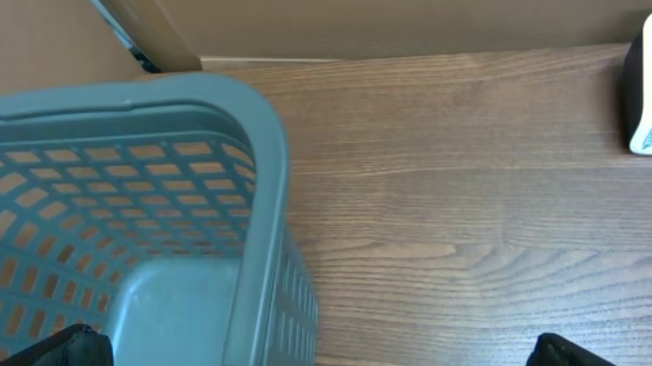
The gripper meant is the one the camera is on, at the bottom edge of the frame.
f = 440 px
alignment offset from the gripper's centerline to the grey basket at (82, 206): 206mm left, 108mm down
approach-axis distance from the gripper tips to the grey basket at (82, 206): 276mm
